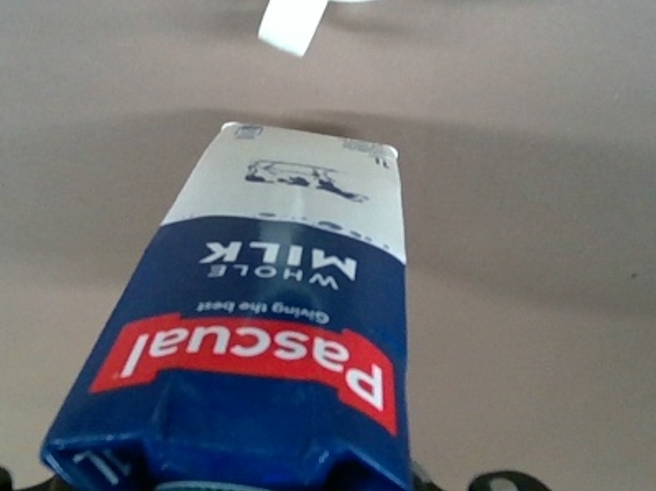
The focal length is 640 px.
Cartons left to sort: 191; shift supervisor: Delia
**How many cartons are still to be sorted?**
191 cartons

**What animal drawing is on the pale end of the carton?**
There is a line drawing of a cow with dark patches.

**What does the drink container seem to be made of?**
Coated cardboard

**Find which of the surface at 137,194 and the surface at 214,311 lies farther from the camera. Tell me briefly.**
The surface at 137,194, I'd say.

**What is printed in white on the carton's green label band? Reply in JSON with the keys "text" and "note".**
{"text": "Pascual", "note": "The band behind this word is red, not green."}

